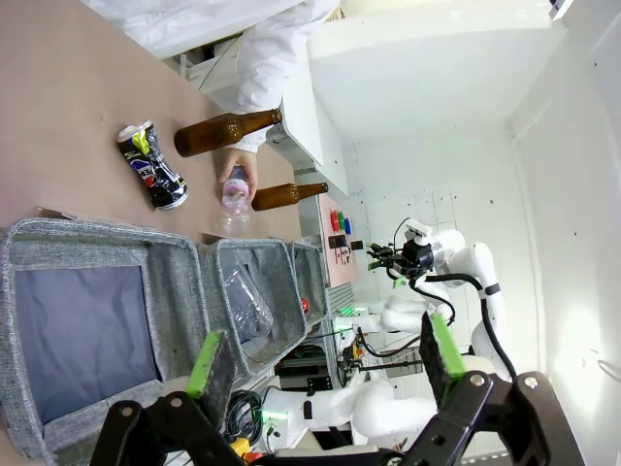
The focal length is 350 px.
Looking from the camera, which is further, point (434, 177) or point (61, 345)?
point (434, 177)

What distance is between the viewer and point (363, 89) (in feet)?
7.86

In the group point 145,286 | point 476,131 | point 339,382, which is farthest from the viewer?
point 476,131

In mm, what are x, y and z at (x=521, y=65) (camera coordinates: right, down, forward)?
(1448, -1184, 1904)

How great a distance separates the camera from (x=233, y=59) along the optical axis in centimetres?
207.4

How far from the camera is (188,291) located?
0.46m

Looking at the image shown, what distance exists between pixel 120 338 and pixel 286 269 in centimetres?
43.2

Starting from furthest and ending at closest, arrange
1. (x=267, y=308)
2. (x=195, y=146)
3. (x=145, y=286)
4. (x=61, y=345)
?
1. (x=267, y=308)
2. (x=195, y=146)
3. (x=145, y=286)
4. (x=61, y=345)

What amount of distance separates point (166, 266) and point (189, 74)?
2.14m

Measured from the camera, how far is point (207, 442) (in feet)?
0.26

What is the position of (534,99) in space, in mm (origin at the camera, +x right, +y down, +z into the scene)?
(1838, -1139, 2325)

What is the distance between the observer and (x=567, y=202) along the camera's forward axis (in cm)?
223.0

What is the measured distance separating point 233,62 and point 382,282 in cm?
253.8

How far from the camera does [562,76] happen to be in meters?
1.75

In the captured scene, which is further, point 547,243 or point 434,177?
point 434,177

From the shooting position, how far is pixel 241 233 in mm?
784

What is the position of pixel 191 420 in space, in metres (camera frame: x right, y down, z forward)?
(-0.033, 0.051, 0.086)

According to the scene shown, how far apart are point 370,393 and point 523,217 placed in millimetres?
3099

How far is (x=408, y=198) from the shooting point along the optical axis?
140.30 inches

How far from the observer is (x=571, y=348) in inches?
93.73

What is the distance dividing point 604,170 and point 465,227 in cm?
180.9

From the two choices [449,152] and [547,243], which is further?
[449,152]

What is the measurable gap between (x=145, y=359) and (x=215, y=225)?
0.32 meters
